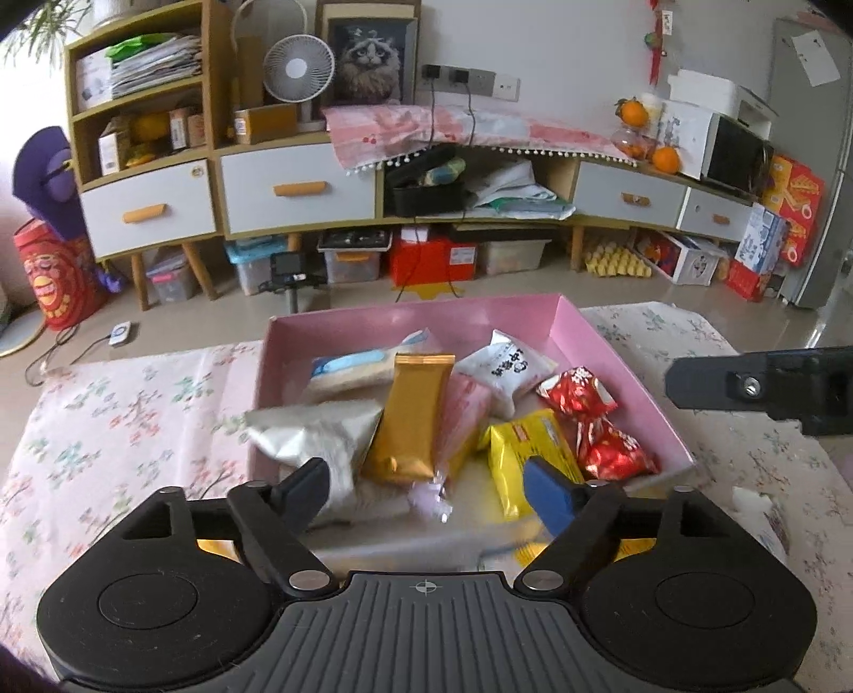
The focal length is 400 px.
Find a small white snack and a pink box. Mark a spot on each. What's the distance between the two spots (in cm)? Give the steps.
Small white snack: pixel (507, 367), depth ≈ 29.1 cm
Pink box: pixel (549, 323), depth ≈ 34.8 cm
Gap across the image ≈ 6.4 cm
Depth gap = 34.8 − 29.1 = 5.7 cm
Total distance = √(gap across the image² + depth gap²) = √(6.4² + 5.7²) = 8.6 cm
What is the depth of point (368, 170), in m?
0.827
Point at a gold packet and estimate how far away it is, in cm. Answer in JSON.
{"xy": [401, 456], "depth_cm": 20.5}
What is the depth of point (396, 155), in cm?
81.5
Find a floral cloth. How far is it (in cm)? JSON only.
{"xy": [368, 136], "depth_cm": 77.1}
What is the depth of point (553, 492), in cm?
11.4
